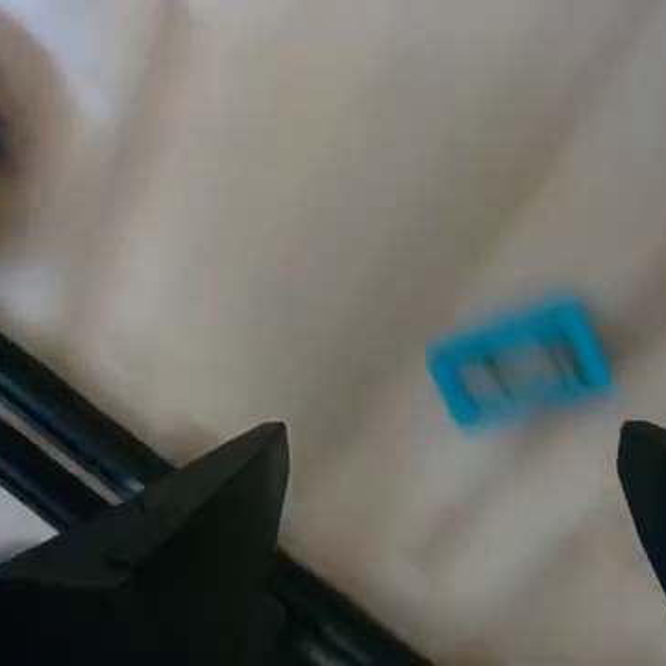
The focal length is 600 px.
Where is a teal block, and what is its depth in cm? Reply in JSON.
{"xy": [518, 361], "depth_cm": 22.9}
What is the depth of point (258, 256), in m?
0.263
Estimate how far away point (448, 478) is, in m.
0.269
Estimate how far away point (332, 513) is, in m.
0.297
